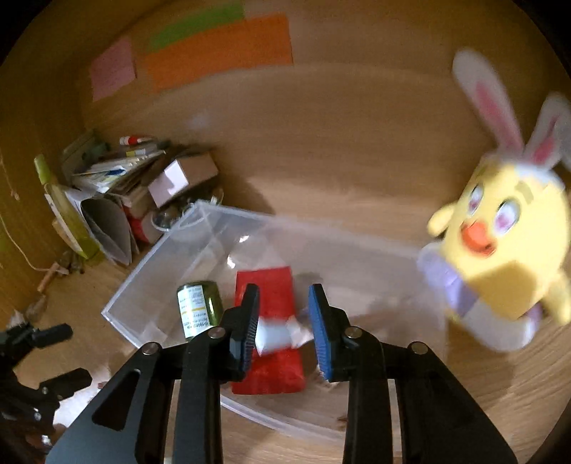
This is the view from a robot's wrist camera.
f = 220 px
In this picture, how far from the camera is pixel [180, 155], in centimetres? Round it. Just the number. 24
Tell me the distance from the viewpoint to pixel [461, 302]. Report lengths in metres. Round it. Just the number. 0.12
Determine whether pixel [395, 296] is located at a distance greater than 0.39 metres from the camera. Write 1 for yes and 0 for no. 0
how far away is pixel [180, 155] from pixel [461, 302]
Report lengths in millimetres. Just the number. 324
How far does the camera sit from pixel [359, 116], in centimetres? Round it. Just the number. 20
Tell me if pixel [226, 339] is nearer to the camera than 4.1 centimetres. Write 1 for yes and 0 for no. 0
